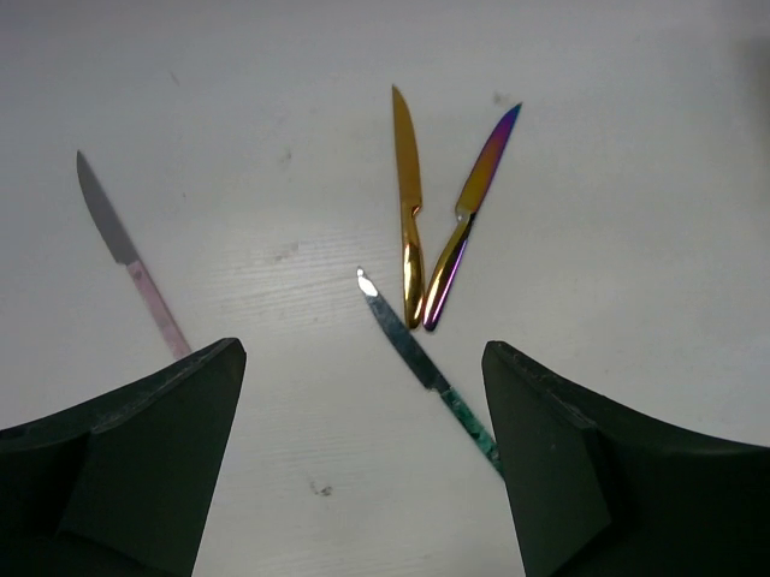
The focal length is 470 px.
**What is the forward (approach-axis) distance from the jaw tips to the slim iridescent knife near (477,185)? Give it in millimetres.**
240 millimetres

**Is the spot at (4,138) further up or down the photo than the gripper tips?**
up

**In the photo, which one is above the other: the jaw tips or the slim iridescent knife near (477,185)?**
the slim iridescent knife near (477,185)

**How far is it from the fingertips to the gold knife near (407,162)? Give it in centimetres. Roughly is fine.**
28 centimetres

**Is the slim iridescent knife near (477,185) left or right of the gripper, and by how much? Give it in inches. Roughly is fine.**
3 inches right

